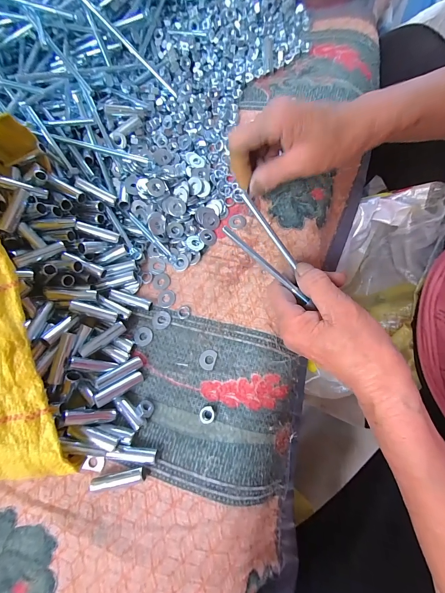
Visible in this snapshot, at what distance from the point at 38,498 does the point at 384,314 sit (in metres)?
0.496

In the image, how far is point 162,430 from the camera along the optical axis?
0.237 metres

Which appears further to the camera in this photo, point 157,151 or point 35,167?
point 157,151

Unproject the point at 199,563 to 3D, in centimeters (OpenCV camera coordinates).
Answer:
(-1.7, 19.5, 19.9)

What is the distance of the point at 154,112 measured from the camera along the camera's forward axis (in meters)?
0.328

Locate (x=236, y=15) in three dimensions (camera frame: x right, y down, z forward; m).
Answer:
(0.017, -0.359, 0.355)

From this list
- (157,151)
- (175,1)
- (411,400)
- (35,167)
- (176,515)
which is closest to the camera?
(411,400)

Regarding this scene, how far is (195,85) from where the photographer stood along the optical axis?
1.145 ft

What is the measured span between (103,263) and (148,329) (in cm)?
8.0

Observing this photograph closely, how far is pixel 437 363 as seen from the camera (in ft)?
0.906

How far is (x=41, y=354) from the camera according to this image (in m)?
0.235

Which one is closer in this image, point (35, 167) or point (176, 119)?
point (35, 167)

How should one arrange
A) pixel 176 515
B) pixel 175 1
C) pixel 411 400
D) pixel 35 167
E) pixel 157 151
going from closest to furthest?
pixel 411 400 → pixel 176 515 → pixel 35 167 → pixel 157 151 → pixel 175 1

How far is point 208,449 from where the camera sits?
22.6cm

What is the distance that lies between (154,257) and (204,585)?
0.276 metres

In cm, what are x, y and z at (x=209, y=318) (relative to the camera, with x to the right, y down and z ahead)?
(-1.3, 2.1, 26.7)

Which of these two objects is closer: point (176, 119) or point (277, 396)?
point (277, 396)

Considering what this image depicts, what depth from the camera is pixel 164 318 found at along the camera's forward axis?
0.273 metres

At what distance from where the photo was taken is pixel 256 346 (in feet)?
0.818

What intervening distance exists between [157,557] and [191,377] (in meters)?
0.130

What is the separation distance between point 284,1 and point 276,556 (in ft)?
2.059

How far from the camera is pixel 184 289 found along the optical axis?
0.283 metres

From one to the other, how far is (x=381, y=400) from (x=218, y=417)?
0.127 m
